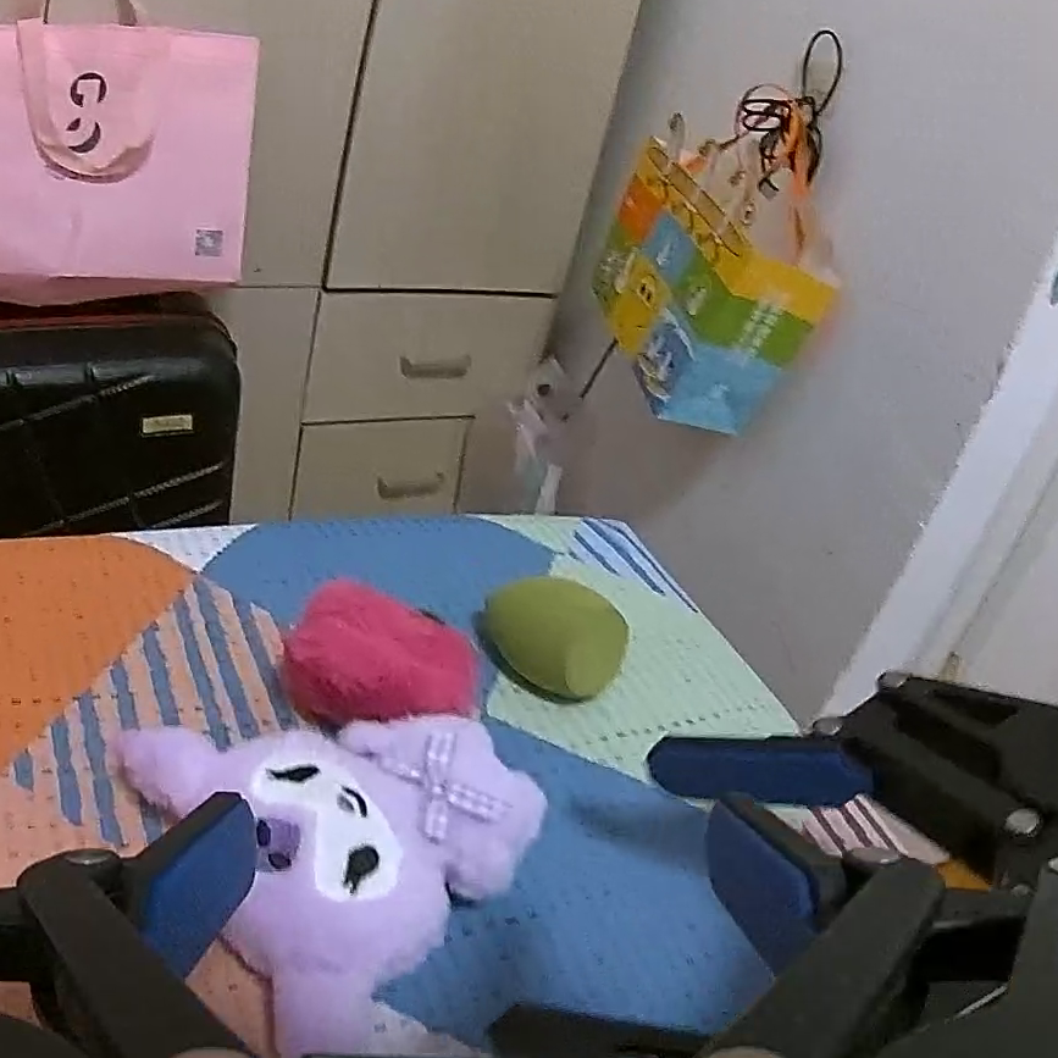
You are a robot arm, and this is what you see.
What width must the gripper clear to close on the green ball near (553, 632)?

5.5 cm

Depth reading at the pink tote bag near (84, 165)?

71.4 cm

